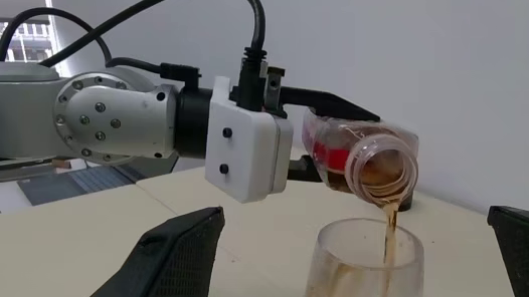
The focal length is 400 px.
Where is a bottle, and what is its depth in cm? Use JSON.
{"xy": [363, 158], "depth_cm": 20.7}
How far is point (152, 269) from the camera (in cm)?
6.7
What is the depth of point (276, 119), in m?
0.198
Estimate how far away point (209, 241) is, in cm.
9.1
